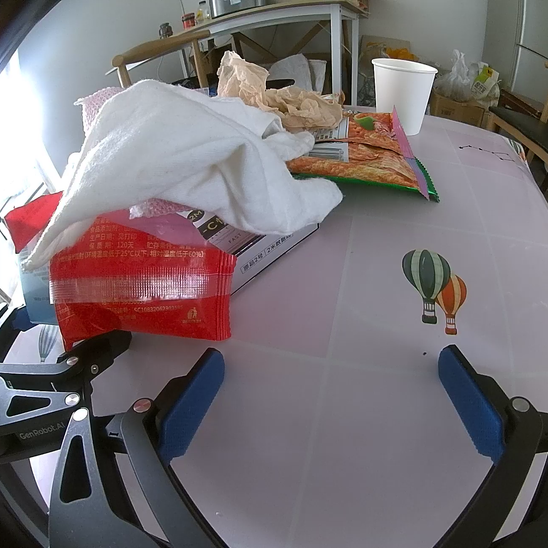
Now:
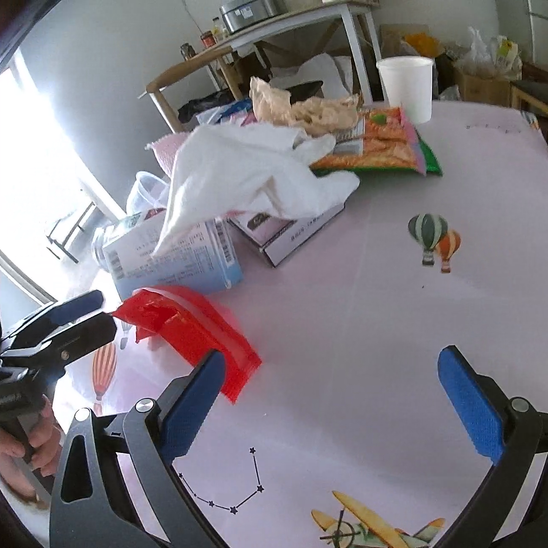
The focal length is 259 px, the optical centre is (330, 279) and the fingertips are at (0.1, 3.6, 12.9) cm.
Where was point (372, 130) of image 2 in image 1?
[357, 134]
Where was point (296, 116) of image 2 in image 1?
[269, 103]
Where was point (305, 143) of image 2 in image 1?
[279, 135]
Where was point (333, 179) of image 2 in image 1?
[312, 187]
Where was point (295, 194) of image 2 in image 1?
[265, 193]
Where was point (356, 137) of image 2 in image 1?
[338, 140]
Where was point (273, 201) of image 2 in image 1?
[233, 195]
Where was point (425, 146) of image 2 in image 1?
[419, 163]
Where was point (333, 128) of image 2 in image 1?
[311, 124]
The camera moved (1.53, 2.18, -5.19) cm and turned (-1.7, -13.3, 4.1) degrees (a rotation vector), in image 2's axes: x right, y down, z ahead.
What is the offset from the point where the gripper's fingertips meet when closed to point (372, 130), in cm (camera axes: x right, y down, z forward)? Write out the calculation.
In image 1: (357, 134)
Lens distortion: too large to triangulate
Depth ≈ 24.1 cm
Right of the camera ≈ 4.5 cm
Down from the camera ≈ -15.9 cm
Offset = (right, down, depth) - fingertips = (4.5, -15.9, 24.1) - (0.1, 3.6, 12.9) = (4.4, -19.5, 11.2) cm
Would closing now pinch that exact spot? no
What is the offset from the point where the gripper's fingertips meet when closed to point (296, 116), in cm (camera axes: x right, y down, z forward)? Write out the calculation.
In image 1: (269, 103)
Lens distortion: too large to triangulate
Depth ≈ 22.9 cm
Right of the camera ≈ -3.5 cm
Down from the camera ≈ -16.9 cm
Offset = (right, down, depth) - fingertips = (-3.5, -16.9, 22.9) - (0.1, 3.6, 12.9) = (-3.6, -20.5, 10.0) cm
Would closing now pinch that exact spot? no
